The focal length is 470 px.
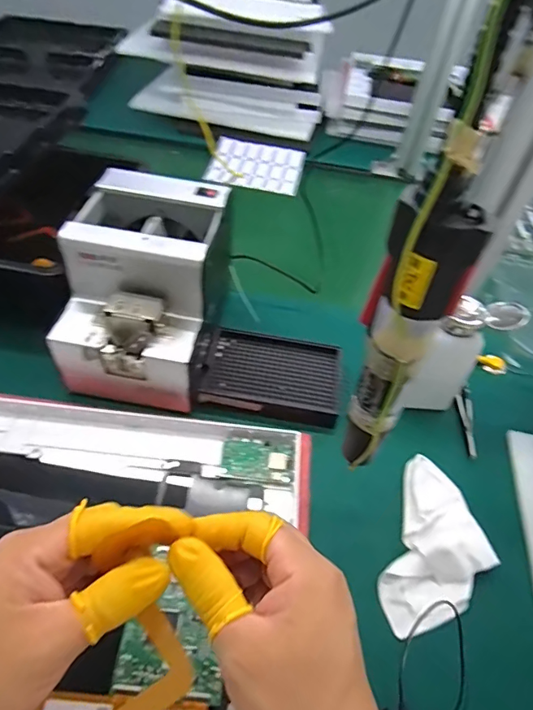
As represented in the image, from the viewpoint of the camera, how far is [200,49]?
2.586 ft

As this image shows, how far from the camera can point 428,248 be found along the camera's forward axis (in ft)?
0.694

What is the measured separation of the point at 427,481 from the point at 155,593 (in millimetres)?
275

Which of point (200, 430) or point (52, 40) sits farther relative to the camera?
point (52, 40)

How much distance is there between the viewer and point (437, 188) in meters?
0.193

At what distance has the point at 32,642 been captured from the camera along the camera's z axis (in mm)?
200

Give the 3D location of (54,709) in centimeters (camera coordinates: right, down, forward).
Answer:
(-13.1, 21.9, 29.1)

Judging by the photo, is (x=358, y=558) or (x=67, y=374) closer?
(x=358, y=558)

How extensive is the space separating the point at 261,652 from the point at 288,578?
32 millimetres

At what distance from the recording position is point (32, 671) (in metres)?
0.198

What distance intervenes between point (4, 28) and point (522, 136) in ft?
3.854

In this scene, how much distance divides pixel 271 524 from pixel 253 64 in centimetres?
81.7

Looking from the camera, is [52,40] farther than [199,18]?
Yes

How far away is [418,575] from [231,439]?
0.190 m

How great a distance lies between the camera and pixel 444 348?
16.79 inches

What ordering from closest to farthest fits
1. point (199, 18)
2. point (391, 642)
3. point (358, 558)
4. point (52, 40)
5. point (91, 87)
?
point (391, 642)
point (358, 558)
point (199, 18)
point (91, 87)
point (52, 40)

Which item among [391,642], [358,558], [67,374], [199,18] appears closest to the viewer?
[391,642]

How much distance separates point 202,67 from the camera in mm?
808

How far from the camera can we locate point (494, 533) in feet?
1.307

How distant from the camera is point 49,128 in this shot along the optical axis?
64.1 cm

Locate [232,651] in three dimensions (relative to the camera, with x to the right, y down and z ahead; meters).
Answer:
(-0.015, 0.129, 0.205)

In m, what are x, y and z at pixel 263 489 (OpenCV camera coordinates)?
(-0.002, 0.116, 0.407)

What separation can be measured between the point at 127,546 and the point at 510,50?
0.263 m
